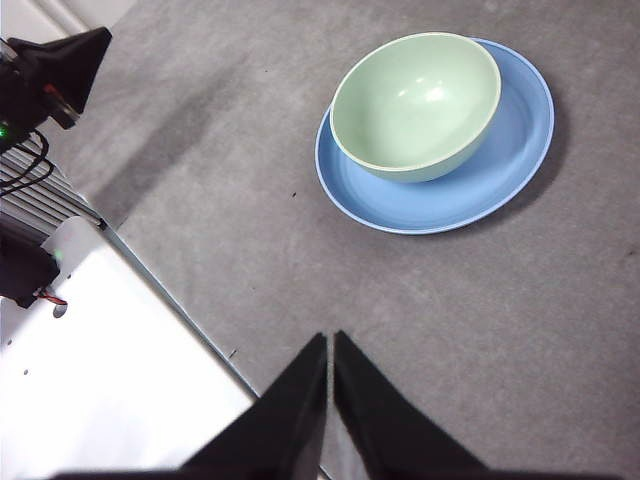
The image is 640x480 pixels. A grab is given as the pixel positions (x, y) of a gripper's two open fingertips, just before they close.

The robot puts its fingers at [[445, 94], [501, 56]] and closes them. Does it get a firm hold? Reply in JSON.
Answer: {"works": true}

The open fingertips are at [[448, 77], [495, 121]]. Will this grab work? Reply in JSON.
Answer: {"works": false, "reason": "too_narrow"}

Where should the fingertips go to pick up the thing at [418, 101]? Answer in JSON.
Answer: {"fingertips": [[375, 209], [419, 159]]}

